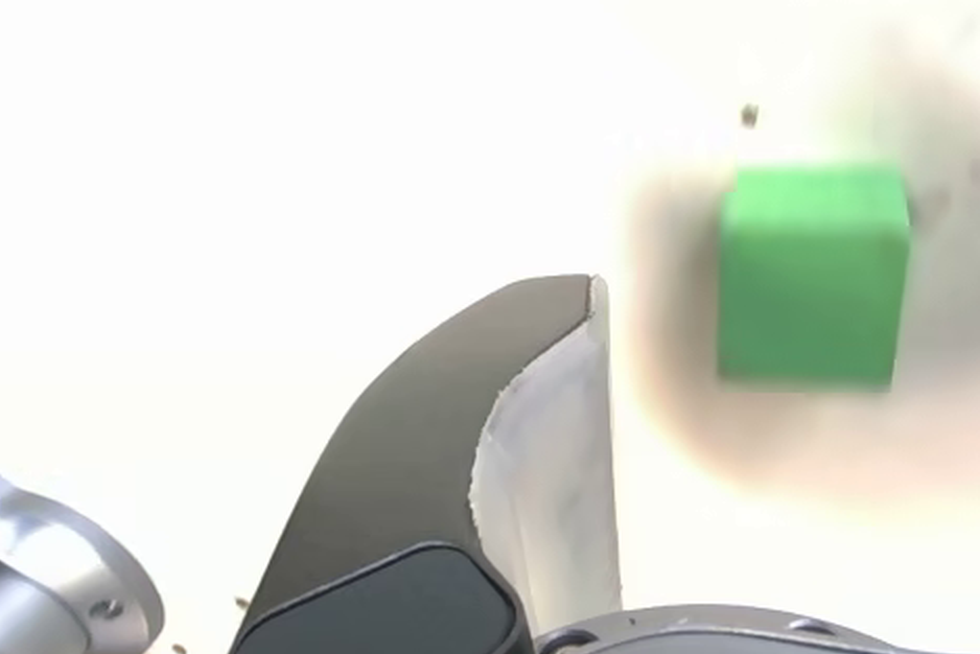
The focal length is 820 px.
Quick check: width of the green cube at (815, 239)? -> It's about 3.9 cm across.
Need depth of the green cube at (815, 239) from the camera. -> Roughly 17.1 cm.
